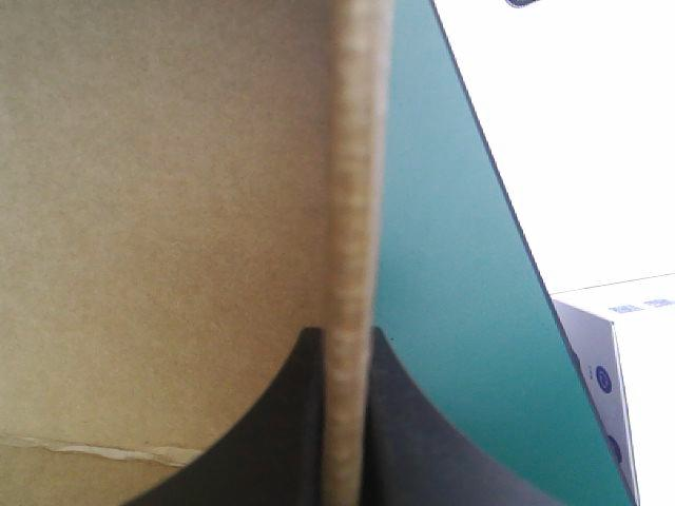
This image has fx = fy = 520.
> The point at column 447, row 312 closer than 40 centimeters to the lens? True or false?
true
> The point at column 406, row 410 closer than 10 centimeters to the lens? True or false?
true
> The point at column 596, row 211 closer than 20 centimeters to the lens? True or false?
false
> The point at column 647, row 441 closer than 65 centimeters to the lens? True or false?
true
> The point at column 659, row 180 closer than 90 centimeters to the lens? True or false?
true
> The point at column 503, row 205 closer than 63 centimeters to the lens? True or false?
true
